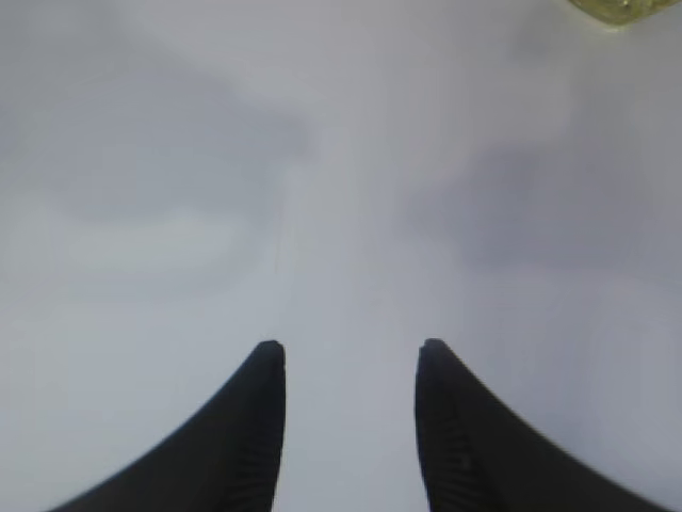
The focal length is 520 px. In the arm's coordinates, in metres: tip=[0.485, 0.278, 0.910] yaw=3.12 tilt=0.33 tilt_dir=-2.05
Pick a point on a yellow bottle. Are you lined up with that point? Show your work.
Yellow bottle: pixel (616, 16)
Spot straight below the gripper: (303, 281)
Gap right in the picture ≈ 0.162 m
Gap up in the picture ≈ 0.137 m
Picture right, in the arm's axes = (cos(yaw), sin(yaw)) = (cos(3.12), sin(3.12)) = (-1.000, 0.022)
Picture up, in the arm's axes = (-sin(yaw), cos(yaw)) = (-0.022, -1.000)
Move = gap right × picture right + gap up × picture up = 0.162 × (-1.000, 0.022) + 0.137 × (-0.022, -1.000) = (-0.165, -0.133) m
New position = tip + move = (0.485, 0.278) + (-0.165, -0.133) = (0.320, 0.145) m
Distance to move = √((-0.165)² + (-0.133)²) = 0.212 m
Lined up (within 0.02 m)? 0.212 ≥ 0.02, so no
